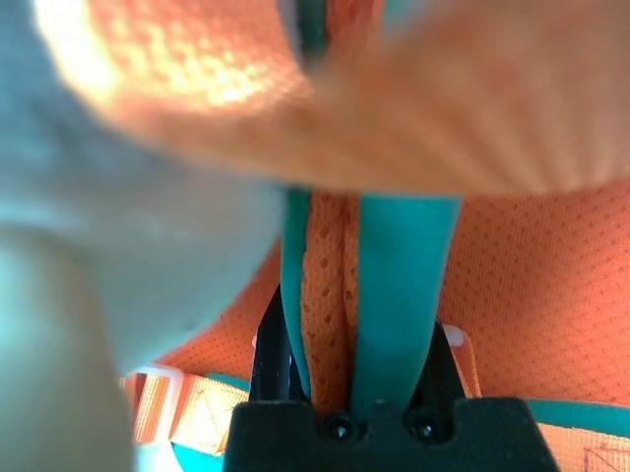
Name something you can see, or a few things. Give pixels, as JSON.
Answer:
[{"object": "backpack", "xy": [551, 286]}]

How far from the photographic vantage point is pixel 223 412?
16.1 cm

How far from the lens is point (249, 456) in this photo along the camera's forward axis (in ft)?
0.192
